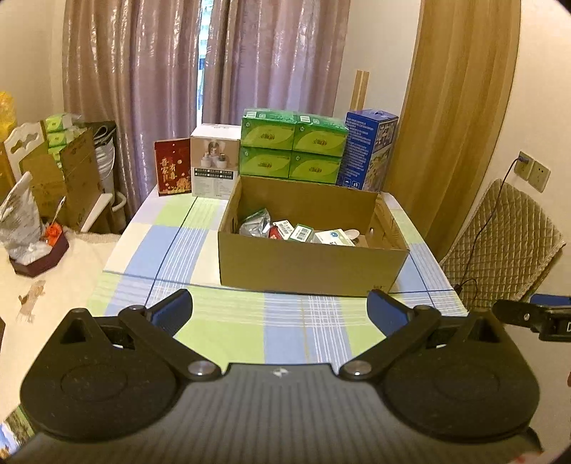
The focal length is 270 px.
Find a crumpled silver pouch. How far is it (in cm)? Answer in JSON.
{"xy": [255, 223], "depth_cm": 58.9}
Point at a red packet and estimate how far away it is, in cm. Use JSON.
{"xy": [172, 167], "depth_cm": 67.7}
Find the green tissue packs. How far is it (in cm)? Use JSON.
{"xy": [298, 146], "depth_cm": 66.0}
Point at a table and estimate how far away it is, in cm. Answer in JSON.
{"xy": [228, 332], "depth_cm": 41.7}
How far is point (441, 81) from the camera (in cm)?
67.4
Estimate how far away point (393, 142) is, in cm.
81.2
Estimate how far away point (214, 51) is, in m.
1.23
